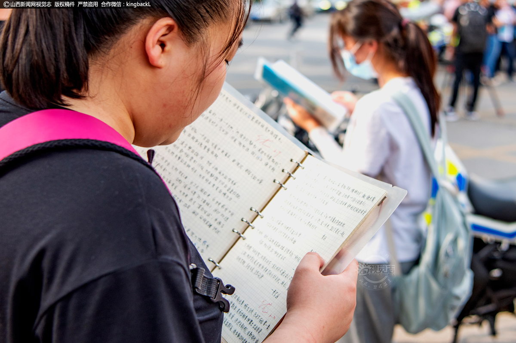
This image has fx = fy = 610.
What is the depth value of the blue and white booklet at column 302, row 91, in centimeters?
Roughly 132.0 centimeters.

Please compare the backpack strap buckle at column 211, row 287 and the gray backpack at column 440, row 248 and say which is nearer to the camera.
The backpack strap buckle is closer.

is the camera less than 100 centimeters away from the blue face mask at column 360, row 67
no

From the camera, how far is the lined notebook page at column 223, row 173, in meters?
About 0.913 meters from the camera.

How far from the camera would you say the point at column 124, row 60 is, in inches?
29.0 inches from the camera.

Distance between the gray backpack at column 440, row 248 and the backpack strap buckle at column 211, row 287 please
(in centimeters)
Best guess: 71.3 centimeters.

